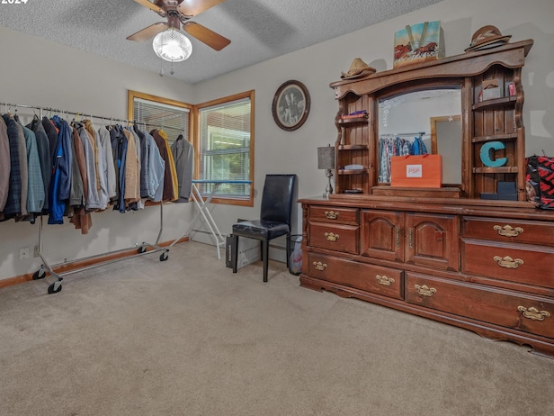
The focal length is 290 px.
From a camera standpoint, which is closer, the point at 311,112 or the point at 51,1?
the point at 51,1

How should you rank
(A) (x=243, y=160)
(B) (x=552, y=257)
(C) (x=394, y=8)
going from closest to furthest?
(B) (x=552, y=257) < (C) (x=394, y=8) < (A) (x=243, y=160)

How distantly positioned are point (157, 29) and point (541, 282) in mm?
3227

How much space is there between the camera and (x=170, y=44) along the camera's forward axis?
219 centimetres

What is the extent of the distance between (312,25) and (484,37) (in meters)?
1.48

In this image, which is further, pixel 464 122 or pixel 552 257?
pixel 464 122

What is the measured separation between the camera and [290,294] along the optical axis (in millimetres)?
2609

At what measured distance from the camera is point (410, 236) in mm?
2203

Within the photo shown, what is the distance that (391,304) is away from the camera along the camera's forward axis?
2.28 m

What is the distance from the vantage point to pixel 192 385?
147 cm

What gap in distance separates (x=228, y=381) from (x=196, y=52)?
3437mm

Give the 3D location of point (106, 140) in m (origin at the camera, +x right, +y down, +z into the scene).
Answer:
(-1.73, -0.68, 2.94)

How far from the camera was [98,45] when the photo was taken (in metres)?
3.21

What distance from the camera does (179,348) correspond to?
180 cm

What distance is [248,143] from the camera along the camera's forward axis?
4.14 metres

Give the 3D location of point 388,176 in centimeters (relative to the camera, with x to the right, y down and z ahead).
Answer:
(101, -28, 267)

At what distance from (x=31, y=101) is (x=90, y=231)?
1.50 m

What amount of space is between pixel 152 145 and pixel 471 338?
11.1 ft

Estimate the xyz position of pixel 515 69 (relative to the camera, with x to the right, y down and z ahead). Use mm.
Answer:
(1655, -957, 2035)

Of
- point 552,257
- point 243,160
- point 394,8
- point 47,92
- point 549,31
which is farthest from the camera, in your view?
point 243,160

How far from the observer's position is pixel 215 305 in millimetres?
2396

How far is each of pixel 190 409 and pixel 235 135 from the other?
3.59 metres

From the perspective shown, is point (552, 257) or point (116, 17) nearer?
point (552, 257)
